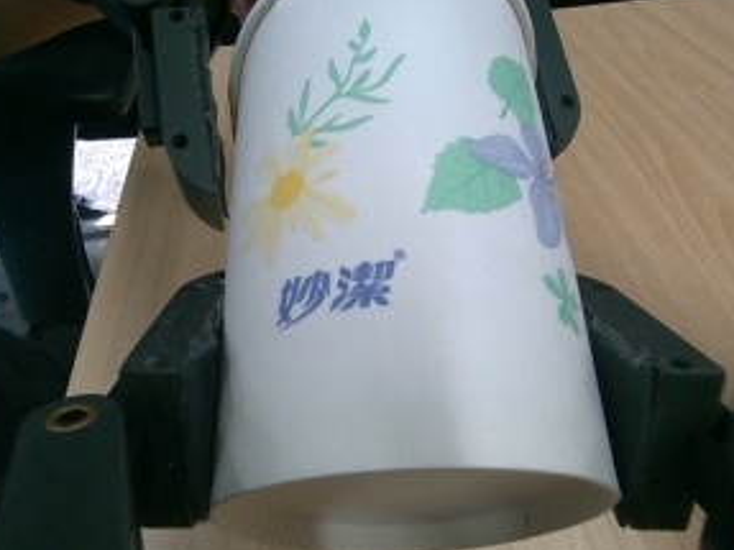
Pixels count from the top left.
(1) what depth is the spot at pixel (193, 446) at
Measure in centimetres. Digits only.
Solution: 6.9
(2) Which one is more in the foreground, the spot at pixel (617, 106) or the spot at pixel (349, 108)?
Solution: spot at pixel (349, 108)
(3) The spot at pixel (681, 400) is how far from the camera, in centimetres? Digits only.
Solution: 6.8
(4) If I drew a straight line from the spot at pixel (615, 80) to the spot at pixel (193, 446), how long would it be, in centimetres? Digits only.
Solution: 43.3
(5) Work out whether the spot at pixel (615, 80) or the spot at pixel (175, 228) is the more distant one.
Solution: spot at pixel (615, 80)
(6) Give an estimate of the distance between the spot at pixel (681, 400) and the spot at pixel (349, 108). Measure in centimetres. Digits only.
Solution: 5.5
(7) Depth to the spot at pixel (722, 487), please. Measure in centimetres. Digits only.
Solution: 6.4
